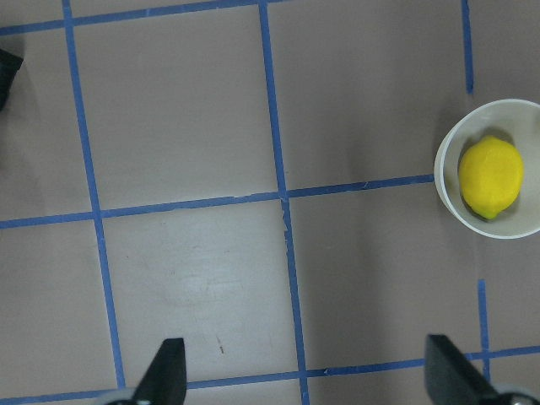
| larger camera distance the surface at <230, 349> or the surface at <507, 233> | The surface at <230, 349>. |
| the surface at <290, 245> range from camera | 50.1 cm. |
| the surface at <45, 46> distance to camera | 48.1 cm. |
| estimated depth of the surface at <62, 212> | 49.9 cm. |
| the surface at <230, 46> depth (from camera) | 48.0 cm. |
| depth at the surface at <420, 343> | 51.2 cm. |
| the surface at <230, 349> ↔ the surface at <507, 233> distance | 36.3 cm. |
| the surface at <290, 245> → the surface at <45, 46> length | 39.3 cm. |
